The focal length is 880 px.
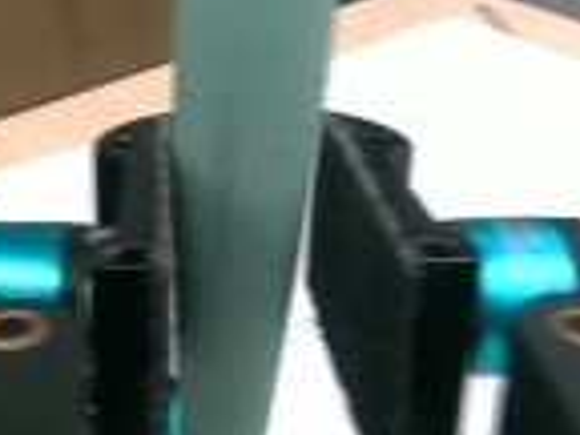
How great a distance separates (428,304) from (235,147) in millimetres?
26

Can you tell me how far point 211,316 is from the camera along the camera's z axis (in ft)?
0.337

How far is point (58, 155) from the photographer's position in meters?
0.501

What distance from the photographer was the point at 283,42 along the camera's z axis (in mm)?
86

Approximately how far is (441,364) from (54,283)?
0.036 meters

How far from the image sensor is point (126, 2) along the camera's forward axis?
1.951 m

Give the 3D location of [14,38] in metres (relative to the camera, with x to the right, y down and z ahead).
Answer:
(-0.604, -0.392, 1.835)

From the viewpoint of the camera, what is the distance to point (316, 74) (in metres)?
0.089

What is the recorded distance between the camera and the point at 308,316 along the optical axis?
0.381 meters

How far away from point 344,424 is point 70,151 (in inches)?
9.98

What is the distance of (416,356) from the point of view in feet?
0.269

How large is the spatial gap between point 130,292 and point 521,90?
506 millimetres

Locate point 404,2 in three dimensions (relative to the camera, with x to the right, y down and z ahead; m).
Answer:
(0.091, -0.175, 0.720)

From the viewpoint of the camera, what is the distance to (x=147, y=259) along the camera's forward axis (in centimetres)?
7.7

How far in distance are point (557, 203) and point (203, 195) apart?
0.382m

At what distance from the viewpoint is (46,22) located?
6.102 ft

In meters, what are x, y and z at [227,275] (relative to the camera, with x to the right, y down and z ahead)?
(-0.007, 0.006, 0.099)
